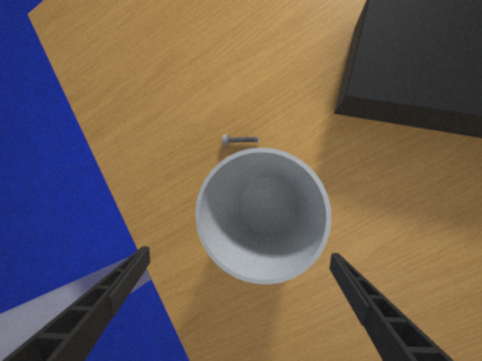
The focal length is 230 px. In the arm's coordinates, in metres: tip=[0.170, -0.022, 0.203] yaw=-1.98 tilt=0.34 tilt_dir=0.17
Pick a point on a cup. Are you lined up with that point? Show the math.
Cup: at (263, 216)
Going straight down, the gripper lands at: (260, 225)
Error right in the image ≈ 0.002 m
Error up in the image ≈ 0.010 m
Image right, in the arm's axes = (cos(yaw), sin(yaw)) = (cos(-1.98), sin(-1.98)) = (-0.398, -0.917)
Image up, in the arm's axes = (-sin(yaw), cos(yaw)) = (0.917, -0.398)
Move = error right × image right + error up × image up = 0.002 × (-0.398, -0.917) + 0.010 × (0.917, -0.398) = (0.008, -0.006) m
Goal = tip + move = (0.170, -0.022) + (0.008, -0.006) = (0.178, -0.028) m
Length of the move = √(0.008² + (-0.006)²) = 0.010 m
Lined up (within 0.02 m)? 0.010 < 0.02, so yes
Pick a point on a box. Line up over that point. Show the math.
Box: at (416, 65)
Going straight down, the gripper lands at: (260, 225)
Error right in the image ≈ 0.118 m
Error up in the image ≈ 0.133 m
Image right, in the arm's axes = (cos(yaw), sin(yaw)) = (cos(-1.98), sin(-1.98)) = (-0.398, -0.917)
Image up, in the arm's axes = (-sin(yaw), cos(yaw)) = (0.917, -0.398)
Move = error right × image right + error up × image up = 0.118 × (-0.398, -0.917) + 0.133 × (0.917, -0.398) = (0.075, -0.161) m
Goal = tip + move = (0.170, -0.022) + (0.075, -0.161) = (0.245, -0.183) m
Length of the move = √(0.075² + (-0.161)²) = 0.178 m
Already lined up (within 0.02 m)? 0.178 ≥ 0.02, so no
